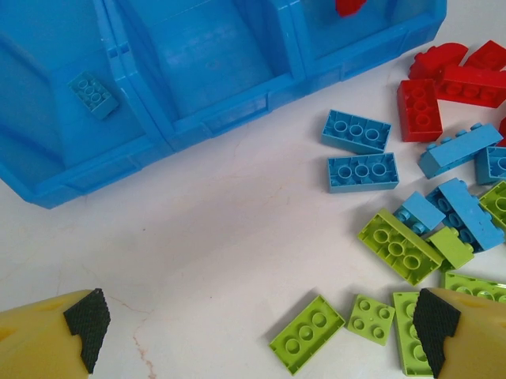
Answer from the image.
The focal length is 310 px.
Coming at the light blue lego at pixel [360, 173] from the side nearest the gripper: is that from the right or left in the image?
left
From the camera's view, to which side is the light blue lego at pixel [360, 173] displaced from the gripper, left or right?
right
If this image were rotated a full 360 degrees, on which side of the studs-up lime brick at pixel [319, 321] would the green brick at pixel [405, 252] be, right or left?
right
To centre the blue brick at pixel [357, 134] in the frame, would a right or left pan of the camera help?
right
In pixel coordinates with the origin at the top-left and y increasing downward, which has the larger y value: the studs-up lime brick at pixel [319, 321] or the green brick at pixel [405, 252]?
the studs-up lime brick
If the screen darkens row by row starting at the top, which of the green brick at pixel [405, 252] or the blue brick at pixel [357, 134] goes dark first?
the blue brick
